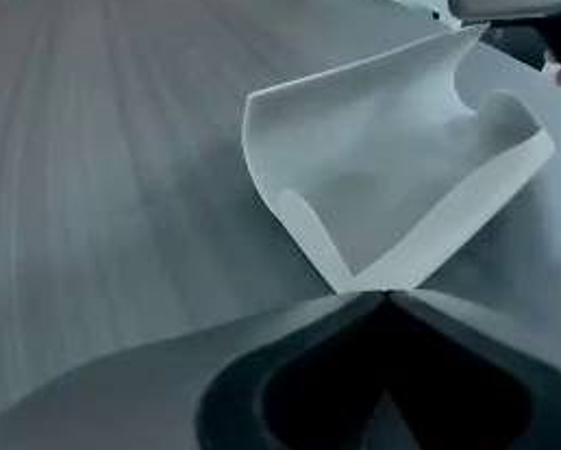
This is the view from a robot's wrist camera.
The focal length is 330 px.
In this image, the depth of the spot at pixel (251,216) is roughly 15.1 cm.
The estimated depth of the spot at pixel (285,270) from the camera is 13.5 cm.
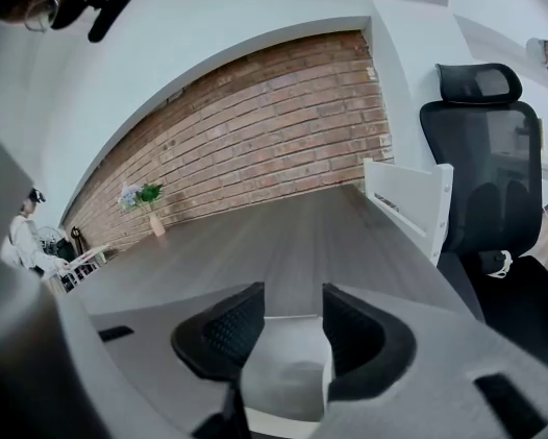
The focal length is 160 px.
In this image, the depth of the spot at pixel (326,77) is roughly 48.5 cm.
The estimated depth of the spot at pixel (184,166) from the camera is 78.9 cm.
